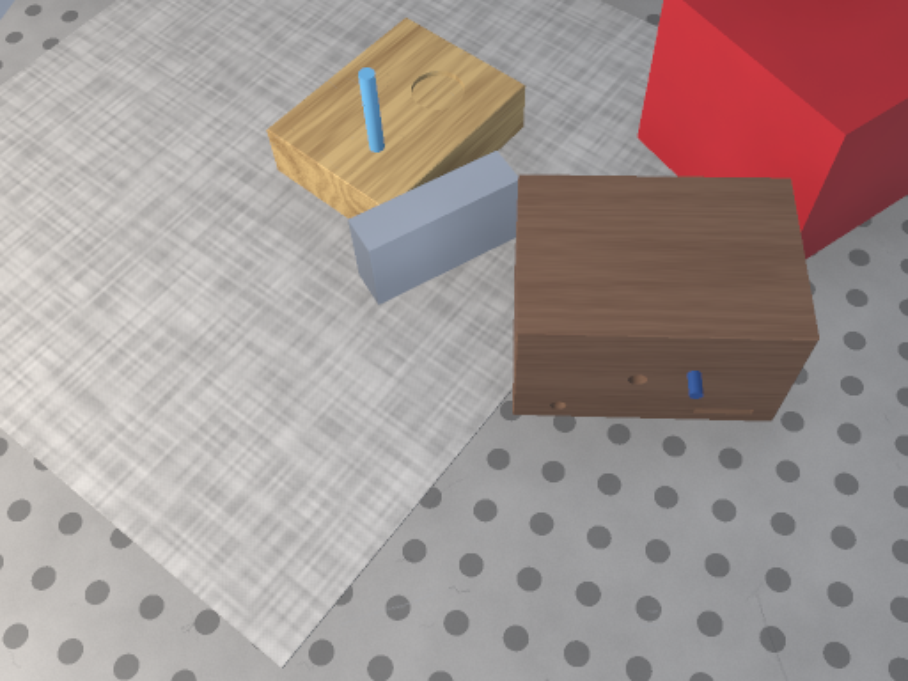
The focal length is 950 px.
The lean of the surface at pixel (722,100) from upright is 0°.
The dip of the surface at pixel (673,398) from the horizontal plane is 90°.
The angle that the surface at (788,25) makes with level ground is 0°.
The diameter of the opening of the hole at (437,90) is 3cm.
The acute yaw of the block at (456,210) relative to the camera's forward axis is 63°.
